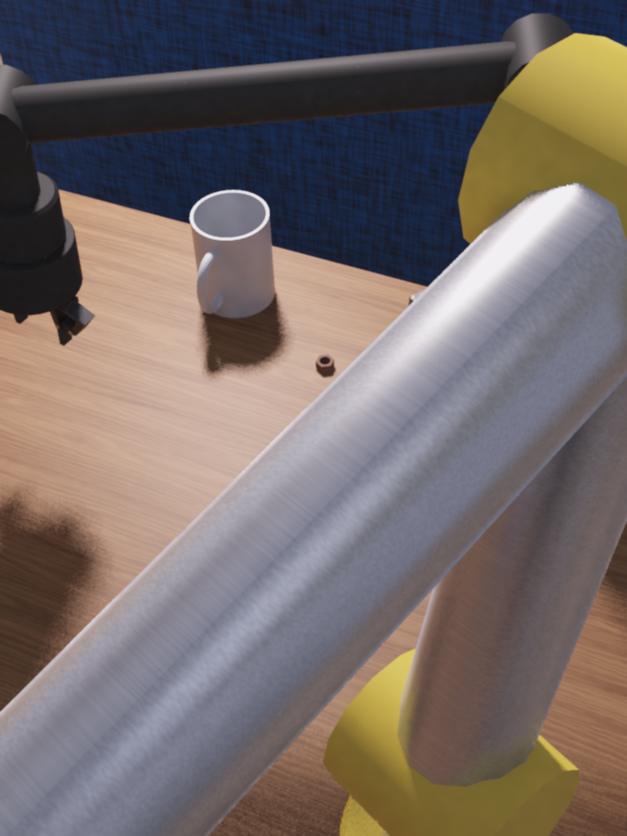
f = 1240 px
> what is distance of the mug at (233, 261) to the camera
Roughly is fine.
1.2 m
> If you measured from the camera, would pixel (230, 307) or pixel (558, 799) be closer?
Pixel (558, 799)
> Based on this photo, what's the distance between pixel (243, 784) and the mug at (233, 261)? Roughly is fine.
0.8 m
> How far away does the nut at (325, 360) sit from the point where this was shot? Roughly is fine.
1.2 m
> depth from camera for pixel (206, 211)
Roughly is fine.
1.2 m
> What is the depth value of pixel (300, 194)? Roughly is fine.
1.7 m
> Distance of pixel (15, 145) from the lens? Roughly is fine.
0.9 m
